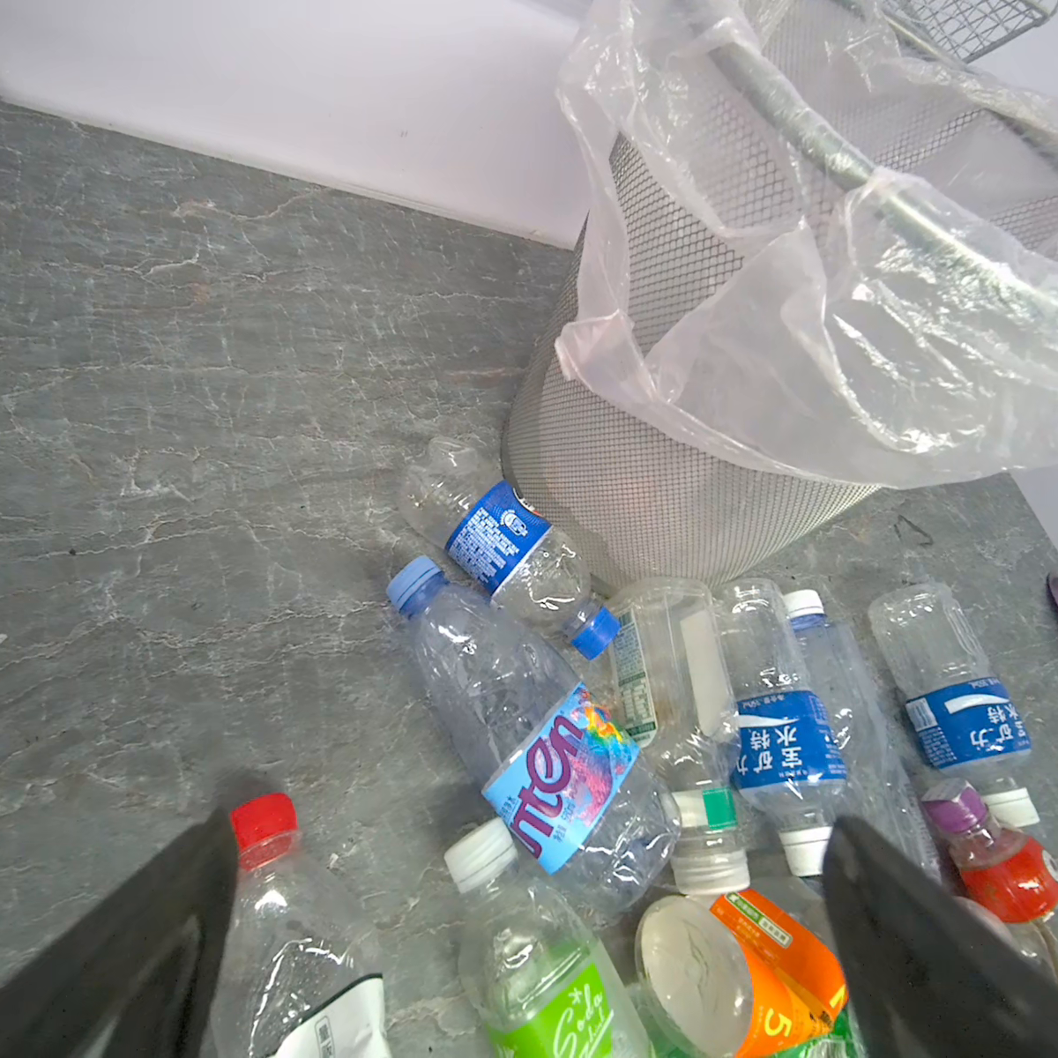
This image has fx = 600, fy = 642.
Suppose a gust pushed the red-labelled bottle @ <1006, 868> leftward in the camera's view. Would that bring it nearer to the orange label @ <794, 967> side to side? Yes.
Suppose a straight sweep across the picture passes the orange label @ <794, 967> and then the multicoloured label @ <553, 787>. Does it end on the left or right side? Left.
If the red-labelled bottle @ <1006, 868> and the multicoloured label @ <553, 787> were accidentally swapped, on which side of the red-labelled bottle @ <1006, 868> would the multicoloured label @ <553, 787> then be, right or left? Right.
